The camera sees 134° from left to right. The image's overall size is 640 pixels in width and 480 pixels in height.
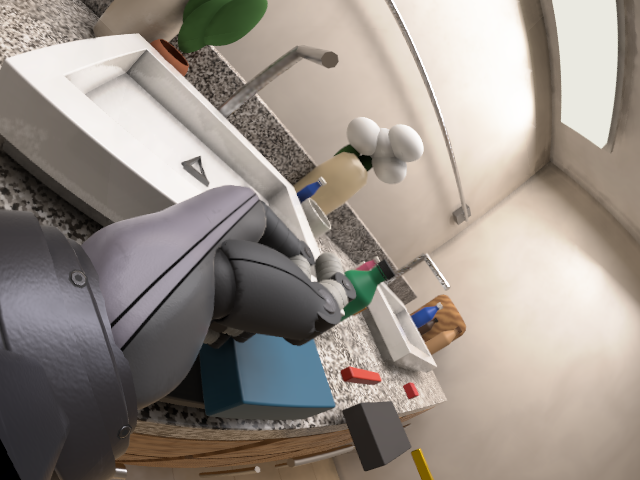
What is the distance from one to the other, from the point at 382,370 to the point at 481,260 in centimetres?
145.8

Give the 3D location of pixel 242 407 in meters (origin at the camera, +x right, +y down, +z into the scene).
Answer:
(-0.042, 0.090, 0.124)

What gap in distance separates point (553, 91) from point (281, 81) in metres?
1.767

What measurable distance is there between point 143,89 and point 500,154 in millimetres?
1856

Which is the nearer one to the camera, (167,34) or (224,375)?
(224,375)

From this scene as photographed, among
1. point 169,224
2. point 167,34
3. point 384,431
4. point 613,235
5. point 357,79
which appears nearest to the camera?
point 169,224

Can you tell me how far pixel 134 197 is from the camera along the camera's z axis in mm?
162

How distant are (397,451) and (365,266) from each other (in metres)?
0.477

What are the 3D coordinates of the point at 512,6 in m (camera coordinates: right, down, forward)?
(0.965, -1.170, 0.754)

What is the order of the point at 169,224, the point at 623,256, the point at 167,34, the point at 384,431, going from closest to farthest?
the point at 169,224, the point at 384,431, the point at 167,34, the point at 623,256

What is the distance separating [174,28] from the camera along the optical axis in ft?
1.169

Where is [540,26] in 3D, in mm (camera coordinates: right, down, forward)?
(1251, -1211, 832)

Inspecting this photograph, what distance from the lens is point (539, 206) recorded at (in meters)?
1.566

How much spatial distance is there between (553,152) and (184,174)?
96.61 inches

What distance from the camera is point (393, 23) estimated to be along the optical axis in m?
0.797

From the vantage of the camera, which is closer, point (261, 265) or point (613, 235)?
point (261, 265)

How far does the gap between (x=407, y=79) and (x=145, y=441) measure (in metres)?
1.319

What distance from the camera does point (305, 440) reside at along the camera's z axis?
0.391 m

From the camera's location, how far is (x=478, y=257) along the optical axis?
5.572ft

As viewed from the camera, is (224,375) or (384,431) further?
(384,431)

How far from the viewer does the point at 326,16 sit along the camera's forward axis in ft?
2.421

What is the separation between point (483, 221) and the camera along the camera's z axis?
1798 millimetres

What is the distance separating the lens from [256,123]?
0.644 meters
